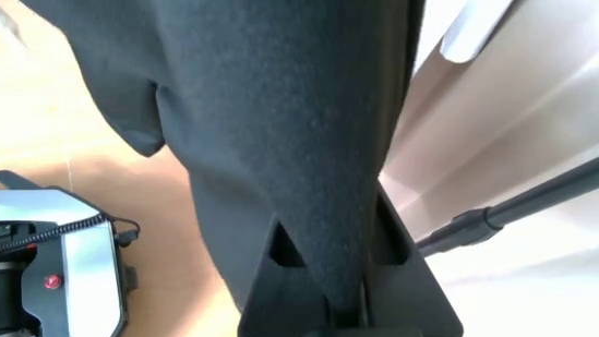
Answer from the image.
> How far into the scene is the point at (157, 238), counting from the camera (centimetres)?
107.7 centimetres
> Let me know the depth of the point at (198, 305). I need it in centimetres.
102.1 centimetres
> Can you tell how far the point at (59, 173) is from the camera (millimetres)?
1102 millimetres
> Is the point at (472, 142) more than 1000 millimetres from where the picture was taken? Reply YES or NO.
NO
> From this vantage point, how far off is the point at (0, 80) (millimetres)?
1182 millimetres
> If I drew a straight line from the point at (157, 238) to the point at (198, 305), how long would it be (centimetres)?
24.1 centimetres
